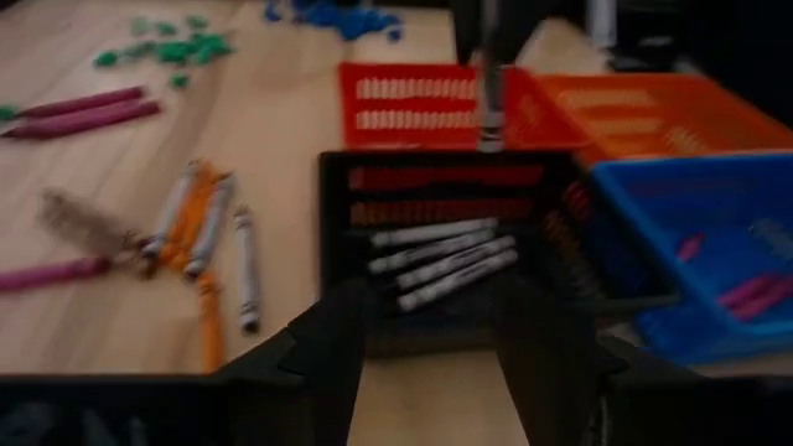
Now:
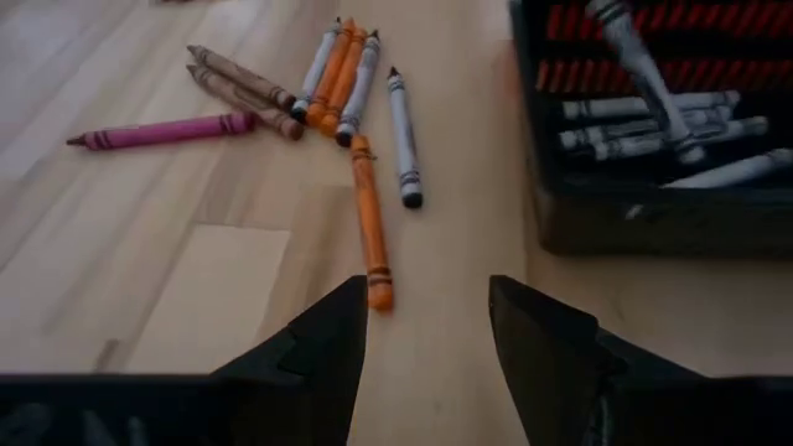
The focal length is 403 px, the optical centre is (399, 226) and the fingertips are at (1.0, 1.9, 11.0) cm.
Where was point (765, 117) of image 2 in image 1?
[513, 238]
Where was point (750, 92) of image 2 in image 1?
[503, 217]
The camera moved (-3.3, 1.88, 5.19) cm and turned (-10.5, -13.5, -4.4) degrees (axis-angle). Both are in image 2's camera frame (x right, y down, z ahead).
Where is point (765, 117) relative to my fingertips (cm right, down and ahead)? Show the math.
Same point in image 1: (513, 238)
Lens distortion: small
Without the rotation = (513, 238) rotated by (10.5, 13.5, 4.4) degrees = (629, 174)
Shift in x = 629 - 765 = -136 px
Pixels from centre = 629 - 399 = 230 px
Depth = (focal length * move right - pixels from centre * move ahead) / shift = (403 * (-3.3) - 230 * 5.19) / (-136) = (-1329.9 - 1193.7) / (-136) = -2523.6 / (-136) = 18.6 cm
Right of the camera ≈ 17.1 cm
Down from the camera ≈ -5.1 cm
Offset = (right, down, depth) - fingertips = (17.1, -5.1, 18.6) - (1.0, 1.9, 11.0) = (16.1, -7.0, 7.6) cm
Would closing now pinch that exact spot? no
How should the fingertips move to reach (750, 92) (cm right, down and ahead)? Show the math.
Same point in image 1: (503, 217)
Lens distortion: small
Without the rotation = (503, 217) rotated by (10.5, 13.5, 4.4) degrees = (620, 150)
Shift in x = 620 - 750 = -130 px
Pixels from centre = 620 - 399 = 221 px
Depth = (focal length * move right - pixels from centre * move ahead) / shift = (403 * (-3.3) - 221 * 5.19) / (-130) = (-1329.9 - 1146.99) / (-130) = -2476.89 / (-130) = 19.1 cm
Right of the camera ≈ 16.9 cm
Down from the camera ≈ -6.5 cm
Offset = (right, down, depth) - fingertips = (16.9, -6.5, 19.1) - (1.0, 1.9, 11.0) = (15.9, -8.4, 8.1) cm
Would closing now pinch that exact spot? no
